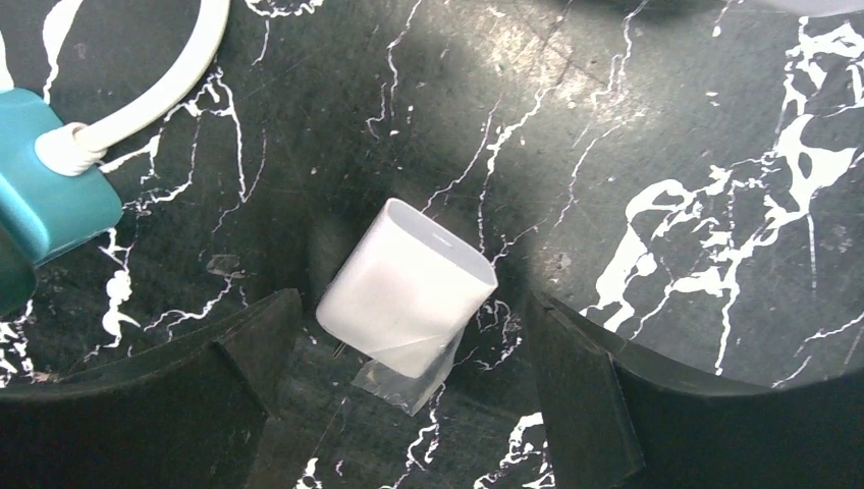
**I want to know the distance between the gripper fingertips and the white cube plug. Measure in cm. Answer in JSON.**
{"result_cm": 2}

